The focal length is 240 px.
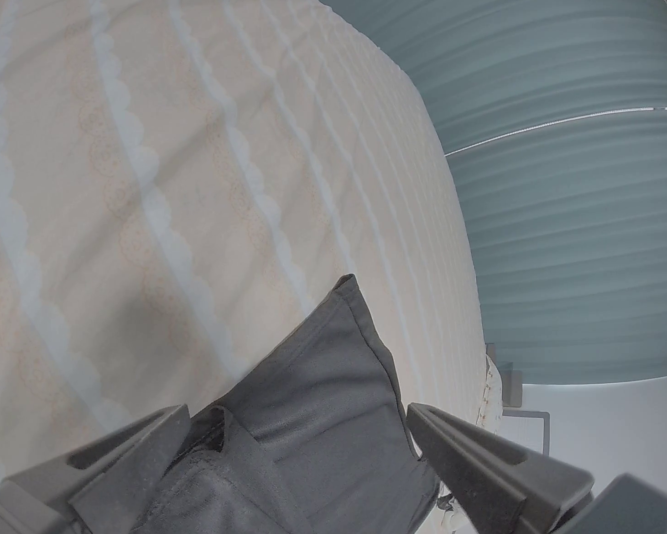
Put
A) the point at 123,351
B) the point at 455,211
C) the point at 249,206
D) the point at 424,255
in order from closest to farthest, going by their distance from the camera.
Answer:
the point at 123,351
the point at 249,206
the point at 424,255
the point at 455,211

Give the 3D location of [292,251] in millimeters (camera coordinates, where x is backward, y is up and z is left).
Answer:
(-188, 13, 33)

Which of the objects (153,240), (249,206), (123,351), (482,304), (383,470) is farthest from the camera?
(482,304)

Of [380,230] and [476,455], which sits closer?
[476,455]

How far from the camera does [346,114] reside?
31.2 centimetres

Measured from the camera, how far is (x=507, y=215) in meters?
1.219

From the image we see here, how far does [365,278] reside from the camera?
10.60 inches

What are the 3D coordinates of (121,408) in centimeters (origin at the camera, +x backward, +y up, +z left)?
(-7.6, -7.0, 10.5)

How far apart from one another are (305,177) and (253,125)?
0.066 m

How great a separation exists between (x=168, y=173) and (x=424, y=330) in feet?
1.394

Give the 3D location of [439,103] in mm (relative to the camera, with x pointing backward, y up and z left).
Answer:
(-1190, 944, -628)

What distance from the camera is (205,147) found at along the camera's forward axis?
14.0 cm

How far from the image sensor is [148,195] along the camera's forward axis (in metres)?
0.107

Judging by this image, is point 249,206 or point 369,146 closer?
point 249,206

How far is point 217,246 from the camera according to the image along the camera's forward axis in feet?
0.455

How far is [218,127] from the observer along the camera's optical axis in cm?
14.9

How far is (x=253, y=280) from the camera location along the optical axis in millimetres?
156

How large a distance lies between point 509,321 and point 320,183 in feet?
5.703

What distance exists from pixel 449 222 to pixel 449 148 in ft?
2.693

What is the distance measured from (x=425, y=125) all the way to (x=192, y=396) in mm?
1028

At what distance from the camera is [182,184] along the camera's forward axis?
0.124 meters

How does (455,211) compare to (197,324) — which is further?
(455,211)

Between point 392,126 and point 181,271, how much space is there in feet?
1.673
